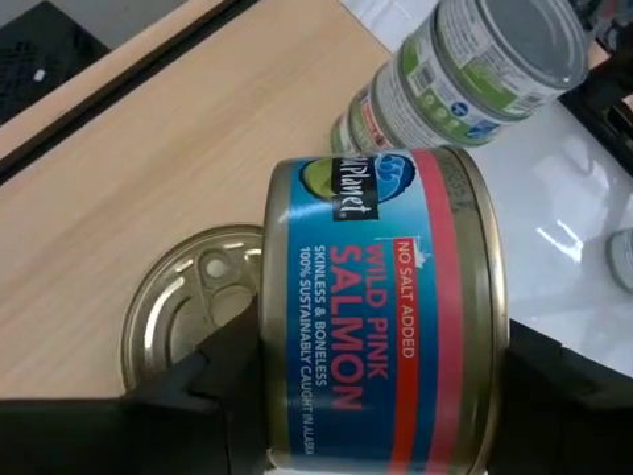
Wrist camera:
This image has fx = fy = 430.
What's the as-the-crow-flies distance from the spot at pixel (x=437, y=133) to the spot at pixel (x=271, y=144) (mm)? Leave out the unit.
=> 130
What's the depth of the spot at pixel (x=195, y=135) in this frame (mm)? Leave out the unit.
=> 313
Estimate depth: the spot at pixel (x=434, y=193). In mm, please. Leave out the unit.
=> 86
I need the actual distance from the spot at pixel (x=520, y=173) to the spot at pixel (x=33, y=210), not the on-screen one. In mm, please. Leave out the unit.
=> 498
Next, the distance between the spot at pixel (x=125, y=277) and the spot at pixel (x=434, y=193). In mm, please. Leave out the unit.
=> 233
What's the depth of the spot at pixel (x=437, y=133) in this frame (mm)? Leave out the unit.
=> 269
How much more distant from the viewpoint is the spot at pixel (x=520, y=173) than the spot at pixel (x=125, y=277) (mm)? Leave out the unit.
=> 251
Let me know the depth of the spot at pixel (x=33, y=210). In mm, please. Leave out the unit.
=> 257
